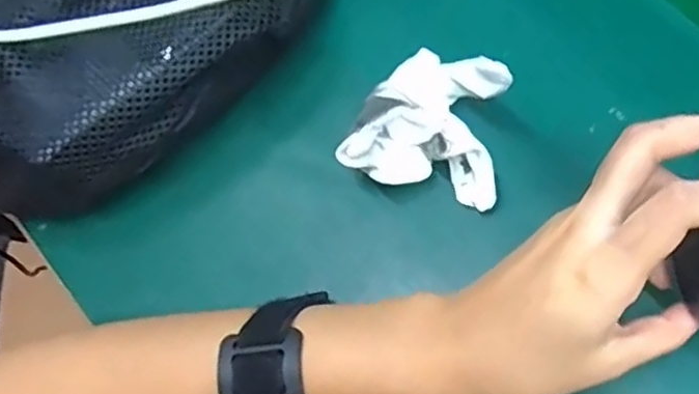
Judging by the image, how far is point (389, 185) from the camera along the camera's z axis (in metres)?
0.35

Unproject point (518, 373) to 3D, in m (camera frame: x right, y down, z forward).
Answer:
(0.066, 0.069, 0.255)

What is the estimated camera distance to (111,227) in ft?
1.31

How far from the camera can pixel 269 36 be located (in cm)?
37.1

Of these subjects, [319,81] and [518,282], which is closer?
[518,282]

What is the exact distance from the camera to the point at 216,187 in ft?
1.28

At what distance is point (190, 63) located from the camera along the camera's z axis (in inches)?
14.09

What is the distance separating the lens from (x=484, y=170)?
0.33 m

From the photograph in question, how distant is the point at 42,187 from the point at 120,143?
0.05m

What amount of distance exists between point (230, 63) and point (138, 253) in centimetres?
11.5

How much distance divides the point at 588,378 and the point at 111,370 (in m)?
0.20

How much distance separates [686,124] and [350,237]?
182mm

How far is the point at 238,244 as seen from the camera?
38.3 centimetres

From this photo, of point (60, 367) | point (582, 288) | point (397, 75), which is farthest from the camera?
point (397, 75)

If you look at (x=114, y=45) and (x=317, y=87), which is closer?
(x=114, y=45)

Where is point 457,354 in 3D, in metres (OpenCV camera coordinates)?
(0.043, 0.061, 0.258)

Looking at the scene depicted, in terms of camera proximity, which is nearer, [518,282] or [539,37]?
[518,282]

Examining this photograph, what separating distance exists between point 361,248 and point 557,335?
0.14 m

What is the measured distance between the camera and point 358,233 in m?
0.36

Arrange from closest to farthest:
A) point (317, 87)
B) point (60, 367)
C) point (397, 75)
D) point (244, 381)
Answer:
point (244, 381)
point (60, 367)
point (397, 75)
point (317, 87)

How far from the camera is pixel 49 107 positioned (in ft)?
1.19

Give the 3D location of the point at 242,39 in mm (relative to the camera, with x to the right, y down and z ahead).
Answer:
(-50, -78, 365)

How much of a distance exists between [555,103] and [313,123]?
137mm
